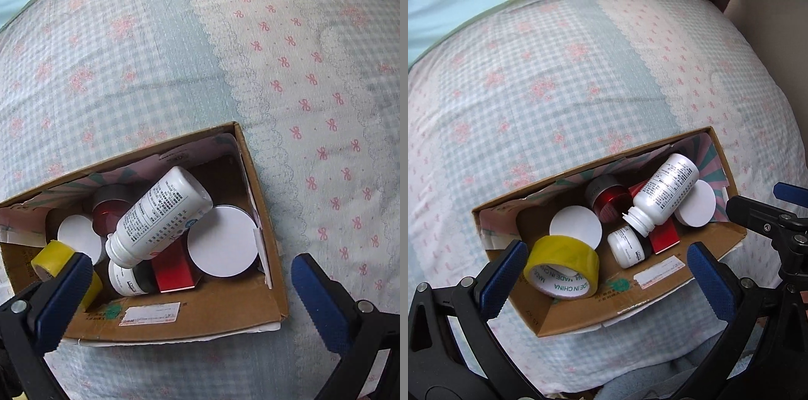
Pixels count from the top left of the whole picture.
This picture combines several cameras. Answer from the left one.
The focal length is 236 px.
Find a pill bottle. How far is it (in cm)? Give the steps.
Pixel: (160, 218)
Opposite edges: (137, 201), (173, 242)
Size in pixels = √((173 − 137)² + (242 − 201)²) = 55 px
Actual size ≈ 4.7 cm
Depth = focal length × actual size / size in pixels = 236 × 4.7 / 55 = 20.2 cm
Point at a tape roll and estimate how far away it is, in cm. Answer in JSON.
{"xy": [58, 256], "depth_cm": 23.4}
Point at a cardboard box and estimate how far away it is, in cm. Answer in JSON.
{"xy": [228, 314], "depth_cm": 18.6}
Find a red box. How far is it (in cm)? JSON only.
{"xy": [173, 268], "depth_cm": 23.7}
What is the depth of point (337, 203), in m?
0.236
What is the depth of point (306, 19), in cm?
23.1
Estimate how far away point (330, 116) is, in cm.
23.4
